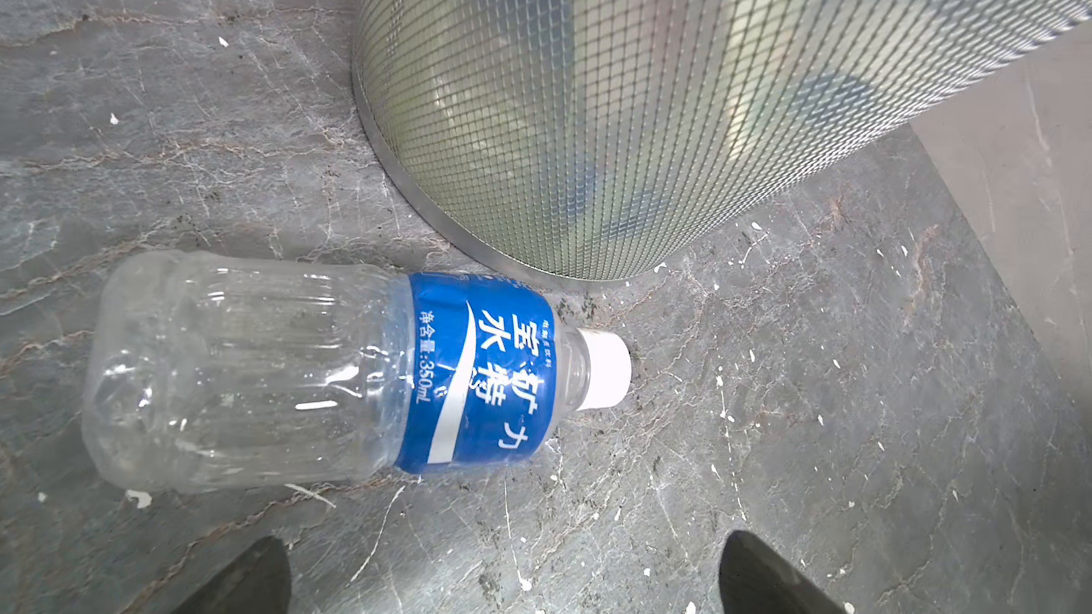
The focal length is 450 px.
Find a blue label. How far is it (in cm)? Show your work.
Pixel: (483, 395)
Endpoints: (414, 371), (555, 382)
Apparent size = √((555 - 414)² + (382 - 371)²) = 141 px
Physical size ≈ 4.5 cm
Distance = focal length × physical size / apparent size = 450 × 4.5 / 141 = 14.4 cm
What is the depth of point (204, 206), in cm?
17.4
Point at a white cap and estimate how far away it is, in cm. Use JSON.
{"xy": [608, 351], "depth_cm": 17.7}
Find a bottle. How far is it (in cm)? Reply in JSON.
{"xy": [271, 373], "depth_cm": 12.4}
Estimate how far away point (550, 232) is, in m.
0.188
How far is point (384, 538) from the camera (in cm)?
16.2
